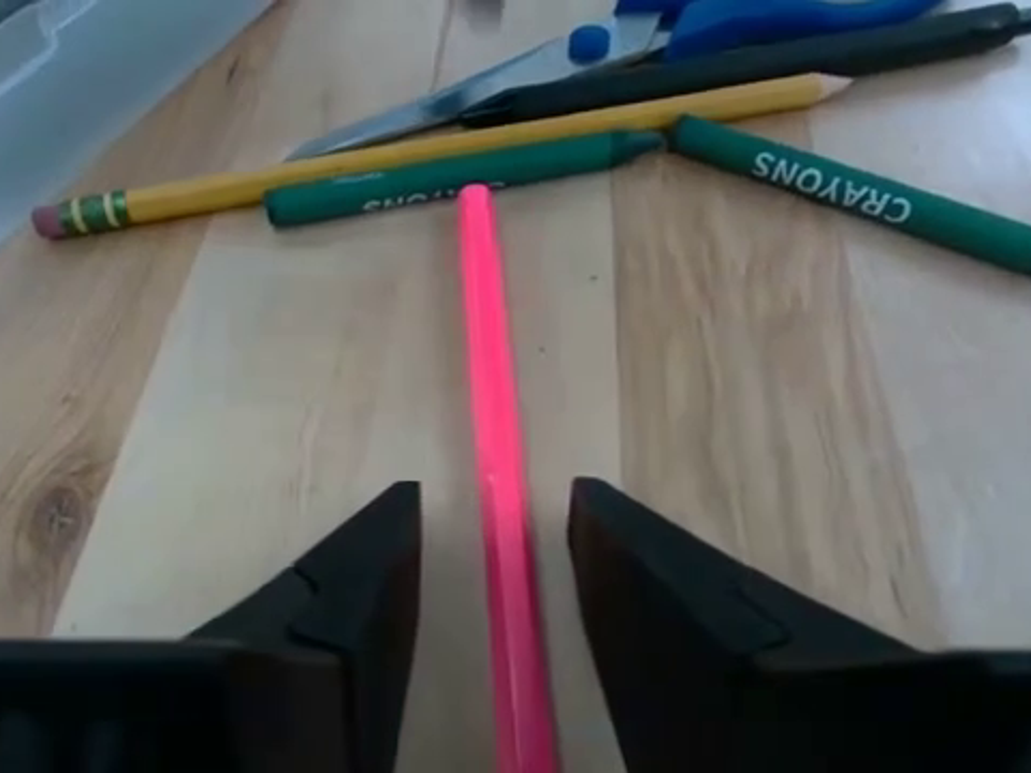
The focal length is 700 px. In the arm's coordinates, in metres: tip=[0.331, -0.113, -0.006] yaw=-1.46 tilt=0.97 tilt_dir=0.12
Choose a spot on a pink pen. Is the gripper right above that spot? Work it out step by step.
Pink pen: pixel (488, 368)
Spot straight below the gripper: (501, 517)
Error right in the image ≈ -0.001 m
Error up in the image ≈ 0.028 m
Image right, in the arm's axes = (cos(yaw), sin(yaw)) = (cos(-1.46), sin(-1.46)) = (0.111, -0.994)
Image up, in the arm's axes = (-sin(yaw), cos(yaw)) = (0.994, 0.111)
Move = error right · image right + error up · image up = -0.001 · (0.111, -0.994) + 0.028 · (0.994, 0.111) = (0.028, 0.004) m
Goal = tip + move = (0.331, -0.113) + (0.028, 0.004) = (0.359, -0.109) m
Length of the move = √(0.028² + 0.004²) = 0.028 m
Lined up (within 0.02 m)? 0.028 ≥ 0.02, so no
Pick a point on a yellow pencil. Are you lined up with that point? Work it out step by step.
Yellow pencil: pixel (407, 155)
Spot straight below the gripper: (501, 517)
Error right in the image ≈ -0.017 m
Error up in the image ≈ 0.084 m
Image right, in the arm's axes = (cos(yaw), sin(yaw)) = (cos(-1.46), sin(-1.46)) = (0.111, -0.994)
Image up, in the arm's axes = (-sin(yaw), cos(yaw)) = (0.994, 0.111)
Move = error right · image right + error up · image up = -0.017 · (0.111, -0.994) + 0.084 · (0.994, 0.111) = (0.082, 0.026) m
Goal = tip + move = (0.331, -0.113) + (0.082, 0.026) = (0.413, -0.087) m
Length of the move = √(0.082² + 0.026²) = 0.086 m
Lined up (within 0.02 m)? 0.086 ≥ 0.02, so no
